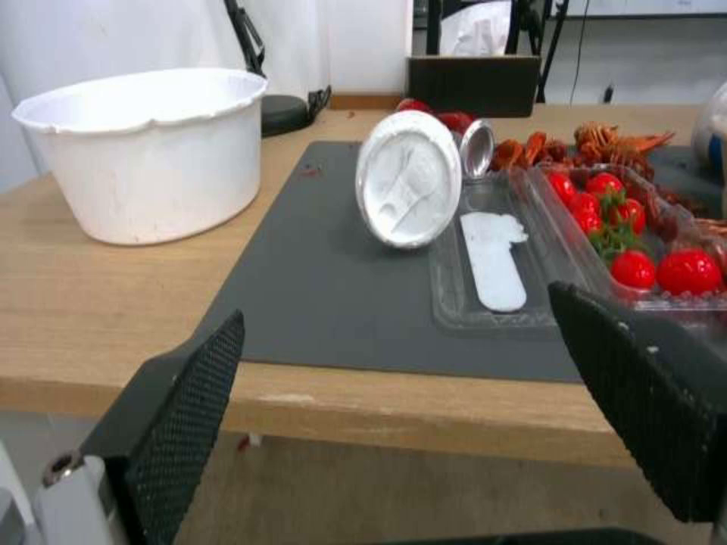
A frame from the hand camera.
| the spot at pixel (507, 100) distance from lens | 65.8 cm |
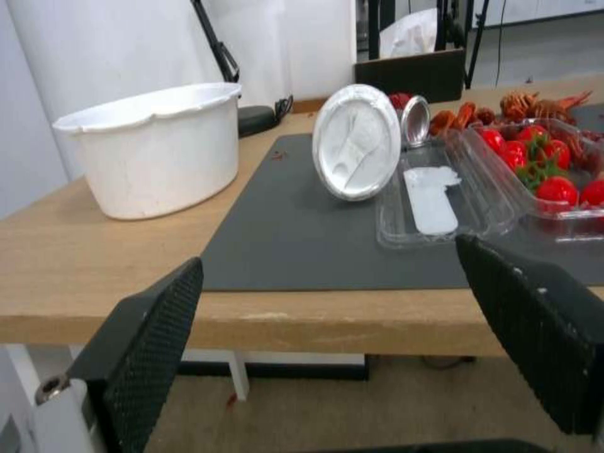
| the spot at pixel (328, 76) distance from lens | 73.9 cm |
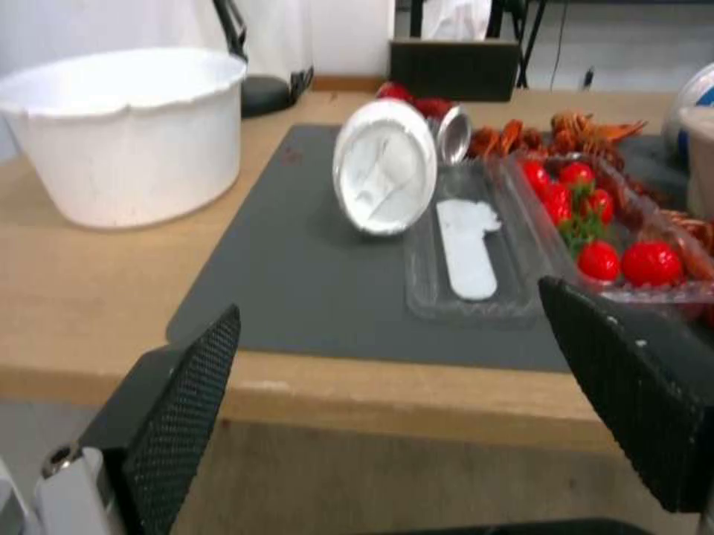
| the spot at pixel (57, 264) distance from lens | 31.4 cm |
